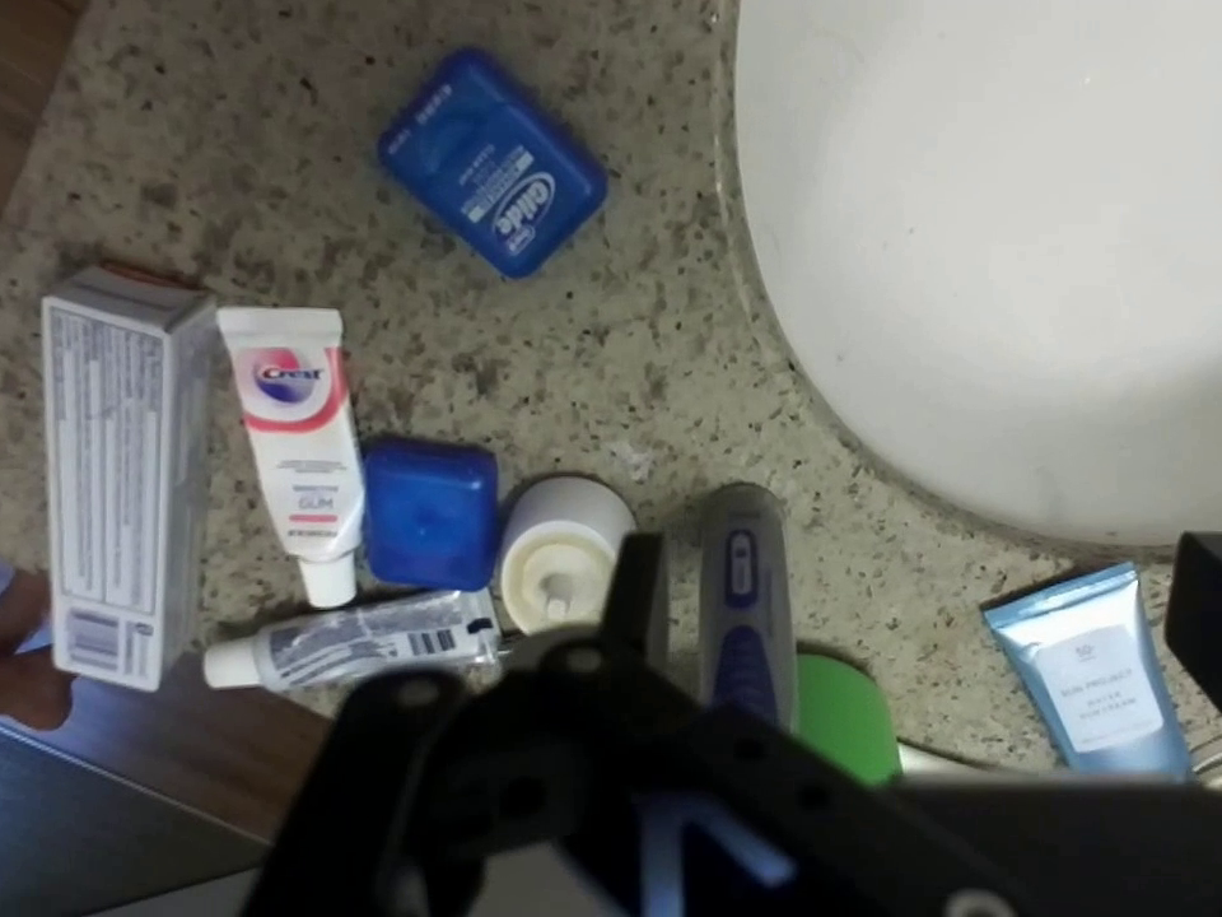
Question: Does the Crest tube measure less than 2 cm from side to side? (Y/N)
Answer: N

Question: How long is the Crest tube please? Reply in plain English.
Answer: Best guess, 10.1 cm.

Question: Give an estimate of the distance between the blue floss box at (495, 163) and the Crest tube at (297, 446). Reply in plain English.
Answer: approx 11.9 cm

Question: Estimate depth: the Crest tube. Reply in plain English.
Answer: 30.0 cm from the camera.

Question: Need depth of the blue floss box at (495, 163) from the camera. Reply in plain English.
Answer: I'd say 24.9 cm.

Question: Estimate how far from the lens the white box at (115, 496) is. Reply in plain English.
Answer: That's 28.3 cm.

